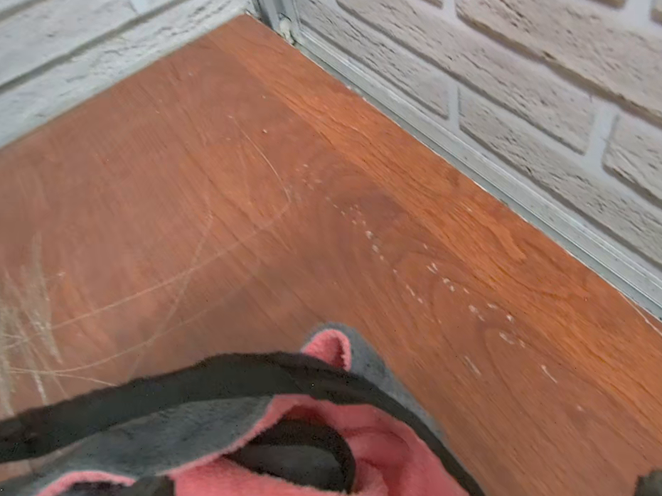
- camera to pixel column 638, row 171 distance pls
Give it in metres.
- 0.231 metres
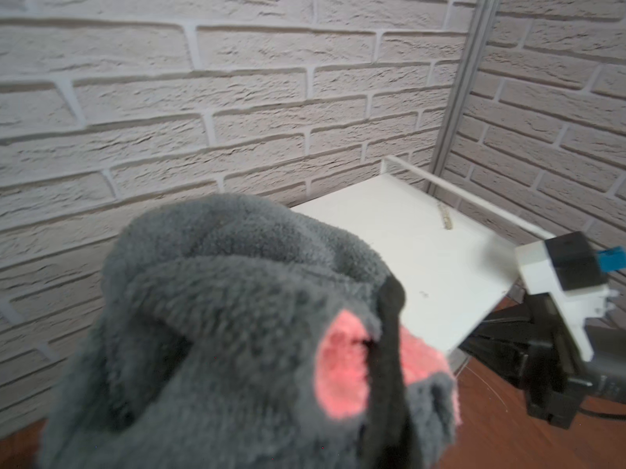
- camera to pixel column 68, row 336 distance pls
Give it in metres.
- 0.448 metres
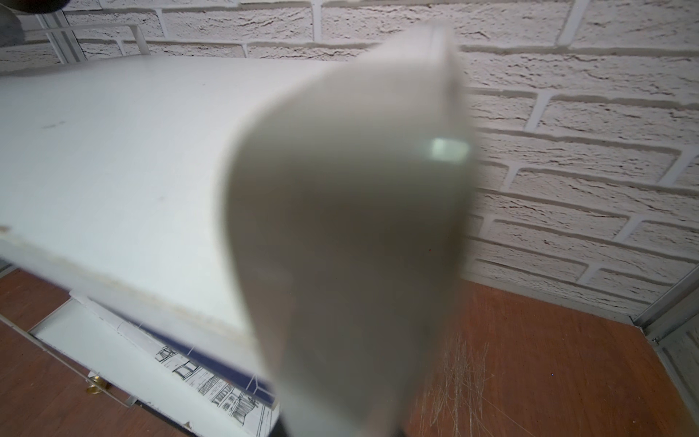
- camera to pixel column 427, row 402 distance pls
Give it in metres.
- 0.320 metres
